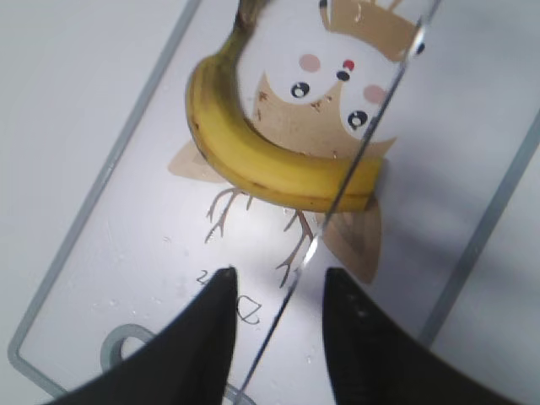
range the banana at x=254, y=143 to the cutting board at x=127, y=254: 111 mm
depth of the banana at x=254, y=143: 231 mm
the spot at x=278, y=240 camera range: 252 mm
the cutting board at x=127, y=254 z distance from camera: 265 mm
distant one of the spot at x=386, y=261, the spot at x=151, y=349: The spot at x=386, y=261
the spot at x=322, y=23 depth (from camera): 254 mm
camera-to-spot at x=503, y=210 distance: 238 mm
distance camera to the spot at x=374, y=288: 243 mm
